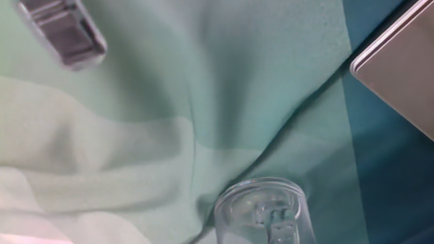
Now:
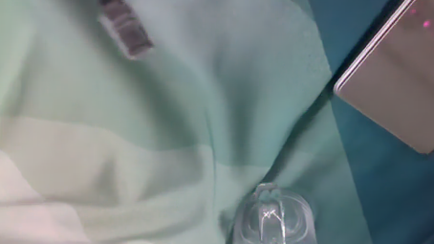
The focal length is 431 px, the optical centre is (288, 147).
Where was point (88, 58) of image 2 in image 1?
hidden
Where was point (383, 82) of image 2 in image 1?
[413, 66]
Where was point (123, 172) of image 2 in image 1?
[82, 140]
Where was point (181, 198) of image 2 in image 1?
[152, 173]
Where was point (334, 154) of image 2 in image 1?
[337, 139]
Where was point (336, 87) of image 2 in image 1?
[354, 66]
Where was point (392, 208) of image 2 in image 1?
[393, 198]
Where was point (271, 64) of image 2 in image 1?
[276, 30]
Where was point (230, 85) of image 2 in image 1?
[221, 51]
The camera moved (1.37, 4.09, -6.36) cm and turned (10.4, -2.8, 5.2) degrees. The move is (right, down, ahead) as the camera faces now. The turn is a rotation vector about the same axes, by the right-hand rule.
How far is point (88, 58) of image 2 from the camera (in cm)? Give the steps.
Match in image 1: hidden, so can't triangulate
Depth: about 31.0 cm
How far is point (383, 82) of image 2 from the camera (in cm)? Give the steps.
Match in image 1: (413, 66)
Lens distortion: small
Corrected for the turn = (413, 66) rotated by (-10.4, 2.8, -5.2) degrees = (429, 133)
Parallax in y = 133 - 82 = 51 px
Pixels from centre = 133 - 147 = -14 px
Depth = (focal length * move down - pixels from centre * move ahead) / parallax = (431 * 4.09 - (-14) * (-6.36)) / 51 = (1762.79 - 89.04) / 51 = 1673.75 / 51 = 32.8 cm
